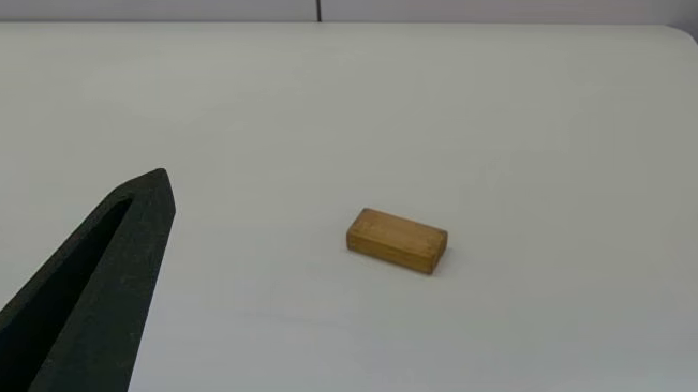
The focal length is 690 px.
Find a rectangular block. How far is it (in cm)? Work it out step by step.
Location: (388, 238)
Endpoints: (350, 225), (442, 254)
Size in the image = sqrt((442 - 350)^2 + (254 - 225)^2) = 96 px
True size: about 6.3 cm
Distance from the camera = focal length * true size / size in the image = 690 * 6.3 / 96 = 45.3 cm
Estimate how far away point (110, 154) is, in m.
0.54
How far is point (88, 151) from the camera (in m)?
0.55
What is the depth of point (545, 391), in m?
0.36
